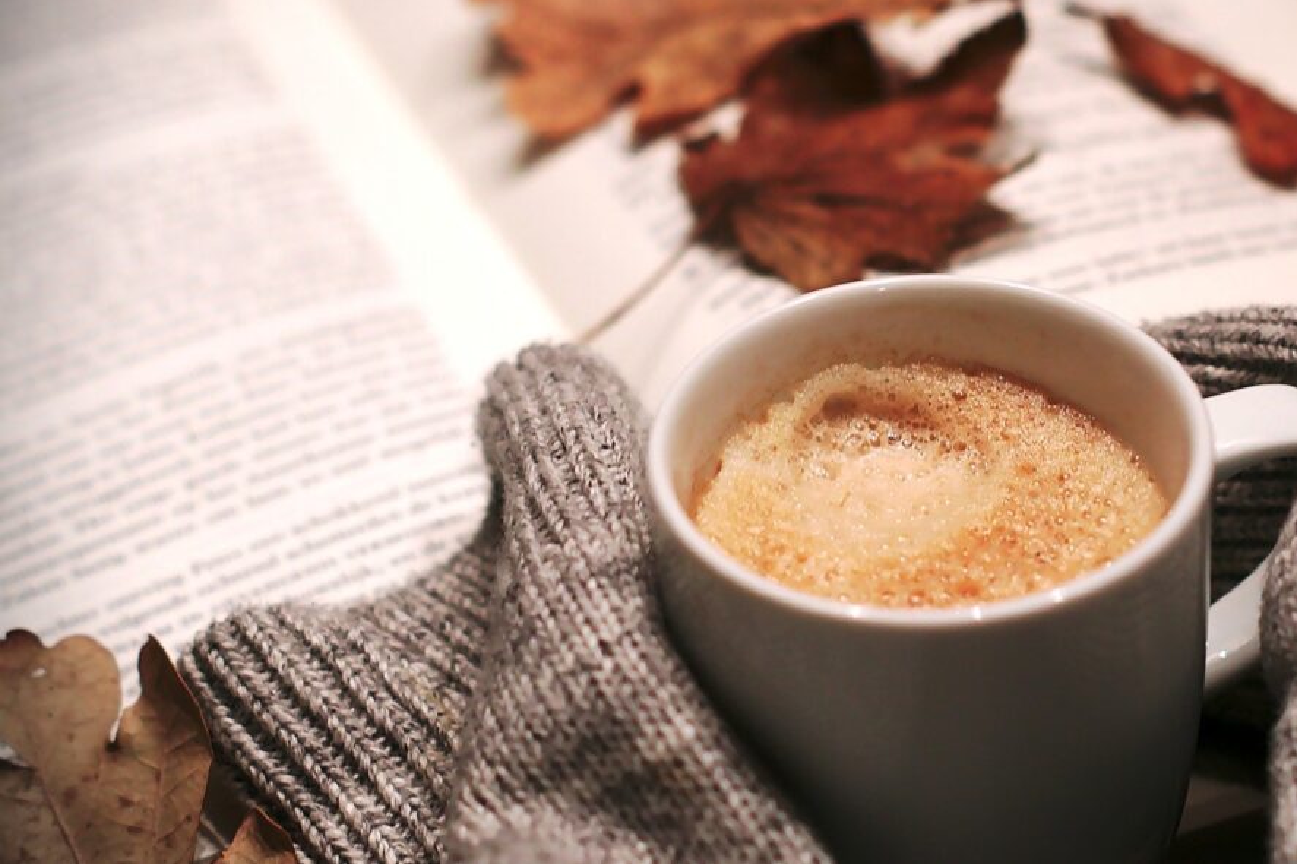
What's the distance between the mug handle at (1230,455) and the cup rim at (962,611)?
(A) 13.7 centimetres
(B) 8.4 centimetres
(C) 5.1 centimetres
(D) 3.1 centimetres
C
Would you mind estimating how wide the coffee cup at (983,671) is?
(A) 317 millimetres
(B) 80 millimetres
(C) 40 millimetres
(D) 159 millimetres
B
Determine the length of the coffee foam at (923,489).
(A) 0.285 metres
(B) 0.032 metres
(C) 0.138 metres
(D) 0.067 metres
D
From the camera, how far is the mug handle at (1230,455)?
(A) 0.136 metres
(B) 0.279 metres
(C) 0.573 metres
B
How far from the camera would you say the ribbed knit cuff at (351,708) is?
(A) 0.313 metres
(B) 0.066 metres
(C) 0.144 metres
A
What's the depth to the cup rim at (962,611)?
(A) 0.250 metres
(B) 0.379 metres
A
